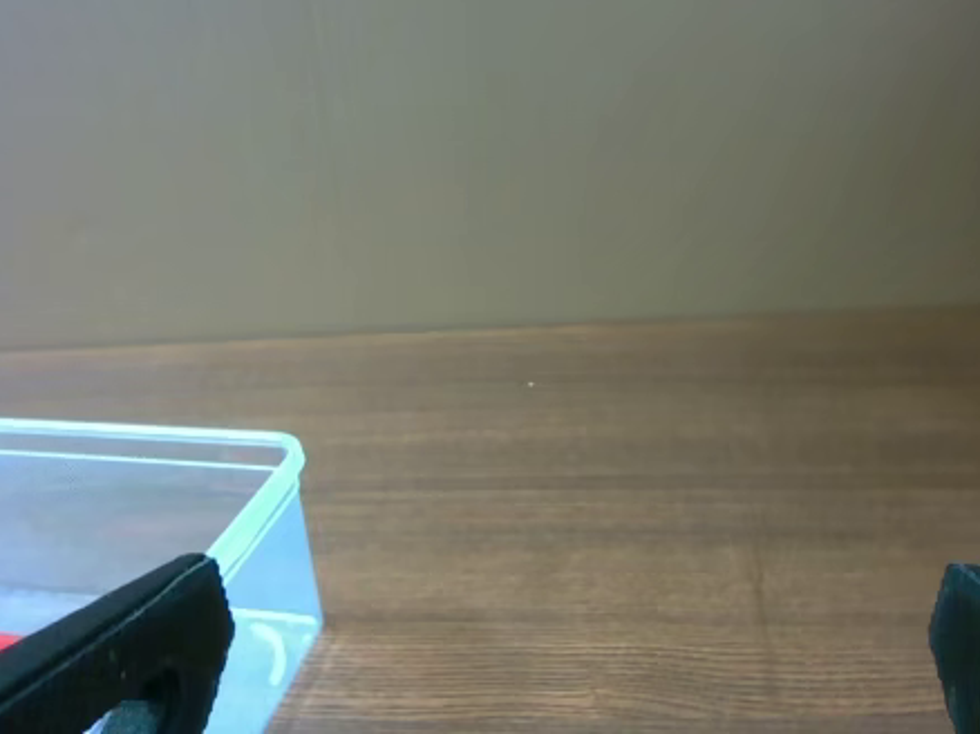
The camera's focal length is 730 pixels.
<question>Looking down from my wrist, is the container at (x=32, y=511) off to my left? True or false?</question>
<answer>true</answer>
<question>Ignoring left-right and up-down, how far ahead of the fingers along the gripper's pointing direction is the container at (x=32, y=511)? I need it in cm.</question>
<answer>22.0 cm in the pointing direction.</answer>
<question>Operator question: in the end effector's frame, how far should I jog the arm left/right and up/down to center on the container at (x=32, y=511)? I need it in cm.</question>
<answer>It's 27.9 cm left and 16.5 cm down in the gripper's frame.</answer>
